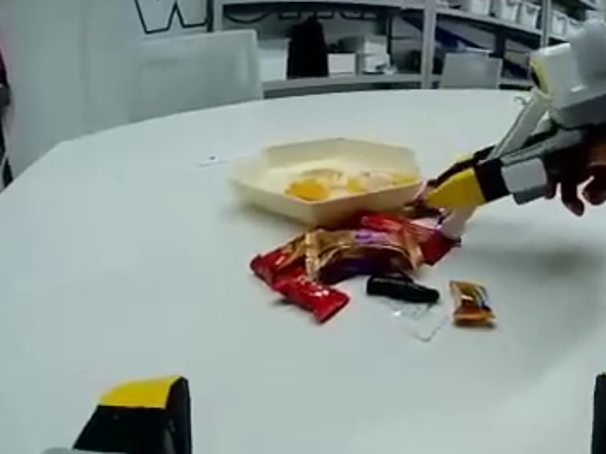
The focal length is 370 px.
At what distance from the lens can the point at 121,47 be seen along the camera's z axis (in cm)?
210.7

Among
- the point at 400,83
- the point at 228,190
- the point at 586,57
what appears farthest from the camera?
the point at 400,83

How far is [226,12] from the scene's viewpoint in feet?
7.28

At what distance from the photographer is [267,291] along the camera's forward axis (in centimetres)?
26.1

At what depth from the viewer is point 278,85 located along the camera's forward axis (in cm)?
226.8

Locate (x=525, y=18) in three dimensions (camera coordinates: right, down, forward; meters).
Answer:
(1.916, -1.953, 2.453)

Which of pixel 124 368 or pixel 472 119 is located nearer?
pixel 124 368

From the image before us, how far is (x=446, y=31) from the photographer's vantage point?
270.1 centimetres

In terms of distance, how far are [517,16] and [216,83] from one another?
2871mm

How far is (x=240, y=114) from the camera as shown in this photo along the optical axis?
943mm

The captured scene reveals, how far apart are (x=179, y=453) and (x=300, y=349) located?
0.13 m

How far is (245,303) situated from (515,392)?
182 mm

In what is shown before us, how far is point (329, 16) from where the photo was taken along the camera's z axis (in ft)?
8.12

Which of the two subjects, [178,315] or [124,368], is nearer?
[124,368]

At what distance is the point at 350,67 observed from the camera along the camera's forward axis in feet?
8.08

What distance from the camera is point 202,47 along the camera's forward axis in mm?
1070

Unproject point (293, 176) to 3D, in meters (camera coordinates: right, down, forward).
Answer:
(-0.013, -0.063, 0.454)

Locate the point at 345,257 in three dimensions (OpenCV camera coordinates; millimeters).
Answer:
(30, 22, 261)

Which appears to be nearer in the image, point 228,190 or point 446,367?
point 446,367

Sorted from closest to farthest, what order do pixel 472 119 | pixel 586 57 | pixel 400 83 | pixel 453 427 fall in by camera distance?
pixel 453 427 < pixel 586 57 < pixel 472 119 < pixel 400 83

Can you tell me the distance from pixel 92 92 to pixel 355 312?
2.63 meters

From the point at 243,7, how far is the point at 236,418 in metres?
2.60

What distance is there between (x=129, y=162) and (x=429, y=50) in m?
2.26
